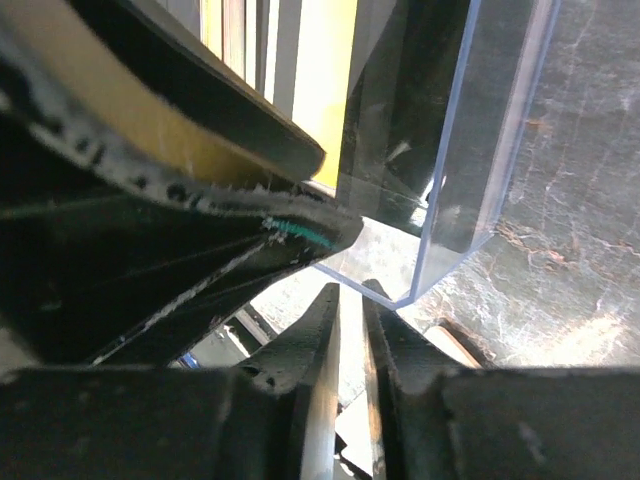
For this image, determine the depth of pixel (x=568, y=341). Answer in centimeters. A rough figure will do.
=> about 14 centimetres
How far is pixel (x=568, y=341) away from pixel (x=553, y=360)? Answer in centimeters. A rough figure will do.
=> about 1 centimetre
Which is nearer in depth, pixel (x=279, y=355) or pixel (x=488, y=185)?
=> pixel (x=279, y=355)
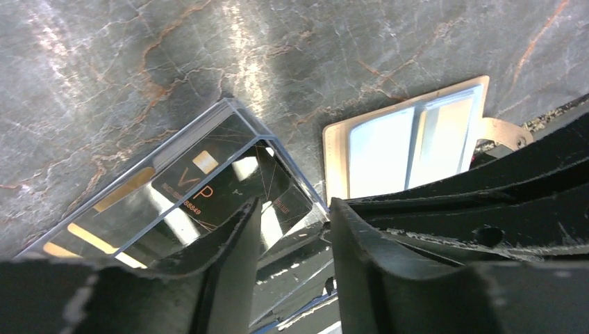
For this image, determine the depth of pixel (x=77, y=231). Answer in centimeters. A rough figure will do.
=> about 16 centimetres
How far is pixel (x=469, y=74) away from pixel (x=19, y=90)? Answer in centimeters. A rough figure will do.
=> about 28 centimetres
